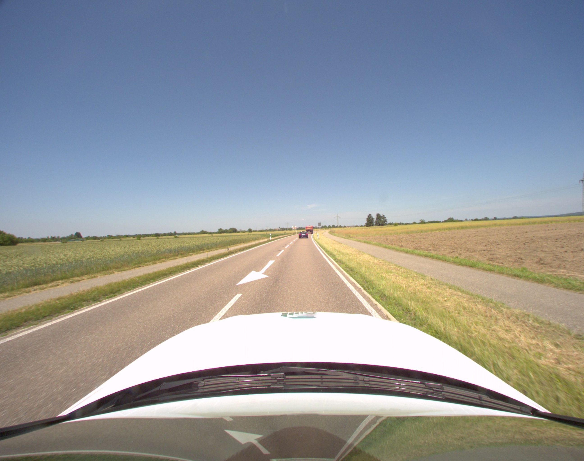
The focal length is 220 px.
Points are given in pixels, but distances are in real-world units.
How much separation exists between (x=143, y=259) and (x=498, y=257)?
22343mm

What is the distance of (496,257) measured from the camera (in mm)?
11973

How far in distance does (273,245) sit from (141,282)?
15130 millimetres

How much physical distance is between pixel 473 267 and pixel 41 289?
18.0m

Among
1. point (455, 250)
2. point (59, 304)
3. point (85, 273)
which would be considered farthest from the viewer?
point (455, 250)

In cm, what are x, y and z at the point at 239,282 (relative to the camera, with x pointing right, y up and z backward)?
(-166, -155, -642)

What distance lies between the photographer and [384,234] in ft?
163

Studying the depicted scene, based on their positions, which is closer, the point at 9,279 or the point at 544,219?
the point at 9,279

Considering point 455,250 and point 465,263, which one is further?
point 455,250

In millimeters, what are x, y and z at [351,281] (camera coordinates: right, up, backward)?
(1650, -1527, -6526)

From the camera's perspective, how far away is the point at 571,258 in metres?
10.9

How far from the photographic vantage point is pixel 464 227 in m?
52.8

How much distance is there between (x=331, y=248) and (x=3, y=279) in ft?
52.5

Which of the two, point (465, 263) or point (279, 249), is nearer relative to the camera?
point (465, 263)

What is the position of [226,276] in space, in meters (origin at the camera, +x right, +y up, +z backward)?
(-2.31, -1.57, -7.28)

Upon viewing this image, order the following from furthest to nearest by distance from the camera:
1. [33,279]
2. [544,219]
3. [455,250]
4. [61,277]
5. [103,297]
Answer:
[544,219]
[455,250]
[61,277]
[33,279]
[103,297]

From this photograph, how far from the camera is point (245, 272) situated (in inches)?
312

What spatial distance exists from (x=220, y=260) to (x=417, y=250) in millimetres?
13911

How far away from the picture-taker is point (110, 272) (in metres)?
12.2

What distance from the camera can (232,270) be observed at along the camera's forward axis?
331 inches

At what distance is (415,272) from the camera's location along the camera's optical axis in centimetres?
825

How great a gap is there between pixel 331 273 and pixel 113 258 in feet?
45.7

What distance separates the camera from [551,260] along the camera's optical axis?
10.7 metres
